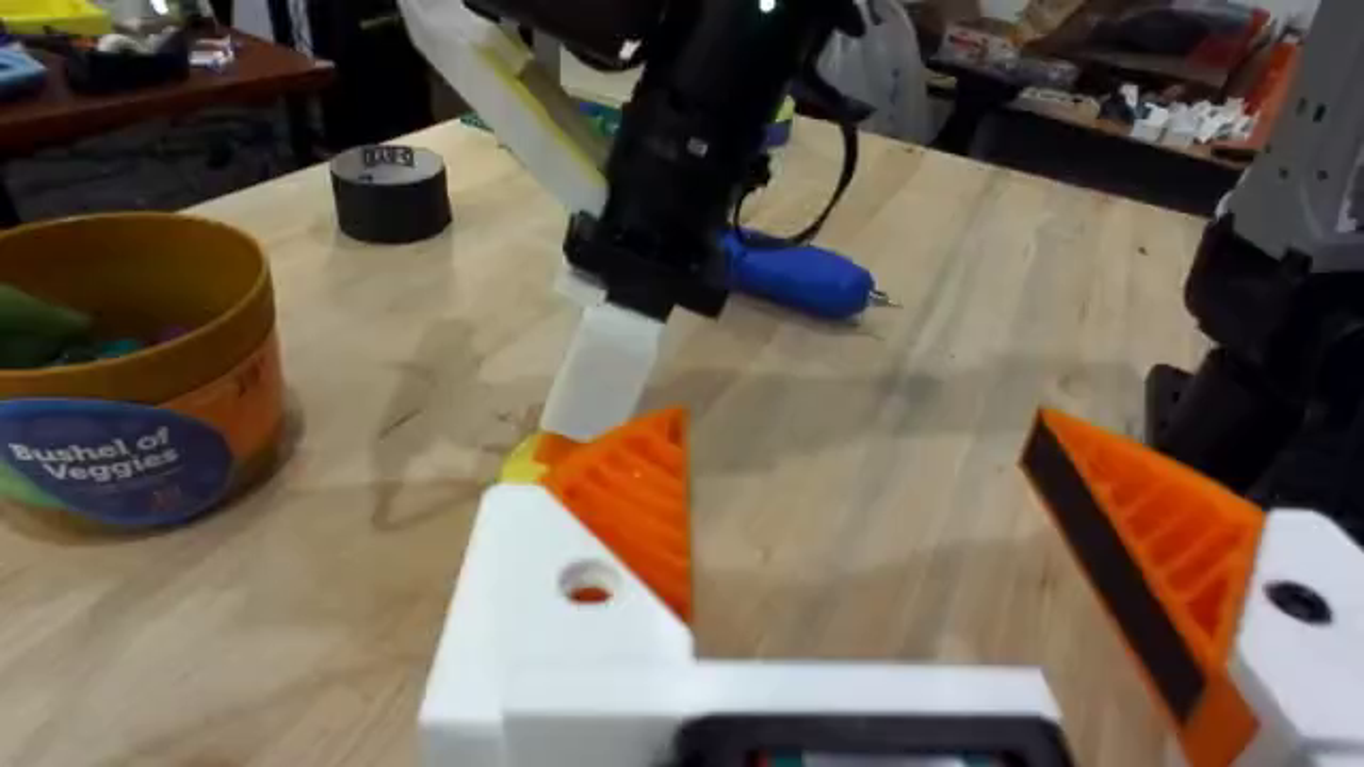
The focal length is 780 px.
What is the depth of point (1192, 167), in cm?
166.1
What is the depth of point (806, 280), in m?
0.555
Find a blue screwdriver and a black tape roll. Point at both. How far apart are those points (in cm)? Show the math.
Blue screwdriver: pixel (789, 271), depth ≈ 55.9 cm
Black tape roll: pixel (393, 192), depth ≈ 57.5 cm
Gap across the image ≈ 29.8 cm
Depth gap = 57.5 − 55.9 = 1.6 cm
Distance = √(gap across the image² + depth gap²) = √(29.8² + 1.6²) = 29.8 cm
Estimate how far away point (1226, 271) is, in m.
0.376
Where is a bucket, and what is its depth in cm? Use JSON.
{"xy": [148, 427], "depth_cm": 31.3}
